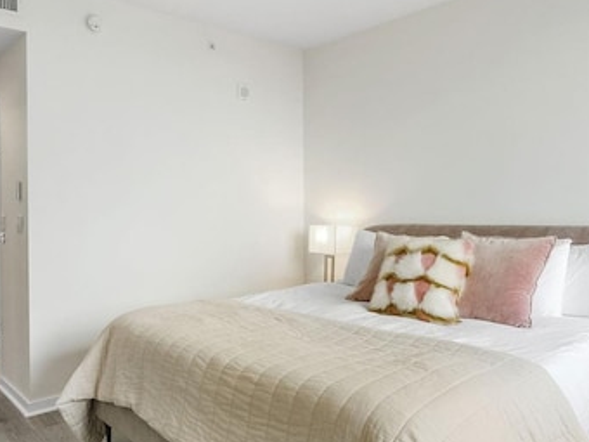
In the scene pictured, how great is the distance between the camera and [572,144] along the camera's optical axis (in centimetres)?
299

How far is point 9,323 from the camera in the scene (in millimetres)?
3774

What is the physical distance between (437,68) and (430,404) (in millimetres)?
2902

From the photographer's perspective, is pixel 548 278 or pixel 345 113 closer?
pixel 548 278

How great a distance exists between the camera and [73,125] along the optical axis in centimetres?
352

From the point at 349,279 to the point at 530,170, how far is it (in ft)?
4.61

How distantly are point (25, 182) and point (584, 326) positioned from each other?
326 cm

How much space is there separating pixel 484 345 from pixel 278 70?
331cm

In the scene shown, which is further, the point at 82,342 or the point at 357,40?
the point at 357,40

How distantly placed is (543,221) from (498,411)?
1992 millimetres

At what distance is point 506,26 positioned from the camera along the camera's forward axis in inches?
130

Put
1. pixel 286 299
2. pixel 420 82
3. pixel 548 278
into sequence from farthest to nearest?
pixel 420 82
pixel 286 299
pixel 548 278

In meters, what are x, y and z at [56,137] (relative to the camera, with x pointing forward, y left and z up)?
(3.45, 1.47, 0.51)

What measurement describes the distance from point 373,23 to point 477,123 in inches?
48.8

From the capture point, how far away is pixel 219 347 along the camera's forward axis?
2025 millimetres

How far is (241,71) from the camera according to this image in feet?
14.4

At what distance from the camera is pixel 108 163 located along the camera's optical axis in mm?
3653

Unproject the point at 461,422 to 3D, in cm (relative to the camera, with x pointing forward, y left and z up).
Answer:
(136, -45, -54)

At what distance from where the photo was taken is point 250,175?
445 centimetres

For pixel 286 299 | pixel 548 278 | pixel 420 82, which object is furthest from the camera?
pixel 420 82

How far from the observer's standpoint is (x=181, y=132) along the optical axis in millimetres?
4009

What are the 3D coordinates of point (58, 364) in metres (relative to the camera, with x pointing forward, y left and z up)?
(3.47, 1.49, -0.92)

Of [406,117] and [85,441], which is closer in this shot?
[85,441]
